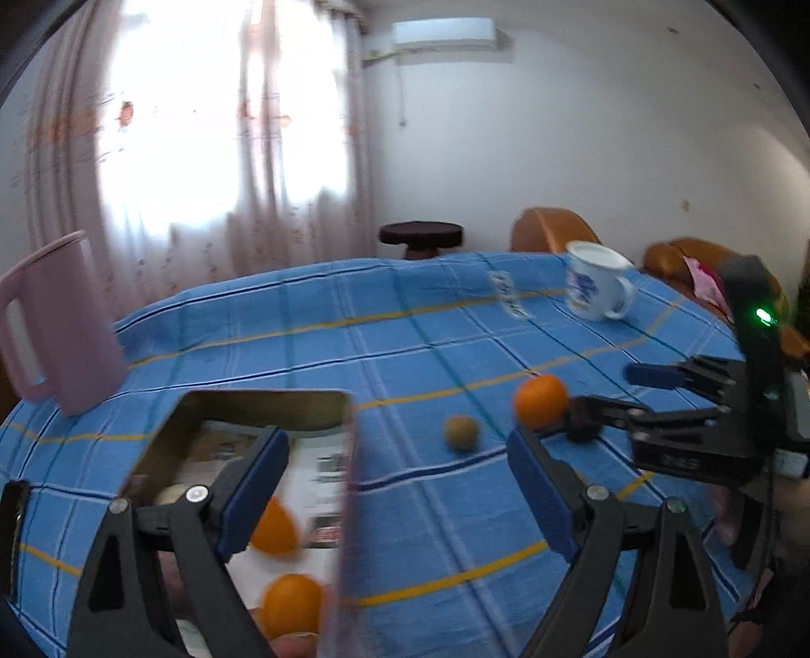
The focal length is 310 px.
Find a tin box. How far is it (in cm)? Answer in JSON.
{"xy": [264, 398], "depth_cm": 21.2}
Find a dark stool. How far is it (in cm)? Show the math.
Pixel: (420, 236)
Endpoints: (379, 240), (463, 240)
Size in the image = 463 − 379 = 84 px
Actual size ≈ 57.1 cm
Depth = focal length × actual size / size in the image = 310 × 57.1 / 84 = 210.7 cm
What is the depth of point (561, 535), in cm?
6.0
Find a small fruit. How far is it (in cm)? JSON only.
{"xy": [461, 432], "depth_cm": 21.0}
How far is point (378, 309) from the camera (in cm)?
40.1
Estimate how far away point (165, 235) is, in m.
0.834
